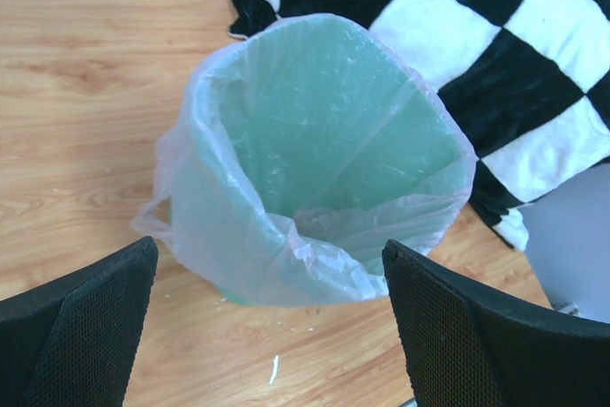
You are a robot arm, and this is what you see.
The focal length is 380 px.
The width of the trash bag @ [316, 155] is 21 cm.
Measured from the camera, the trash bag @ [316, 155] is 43 cm away.
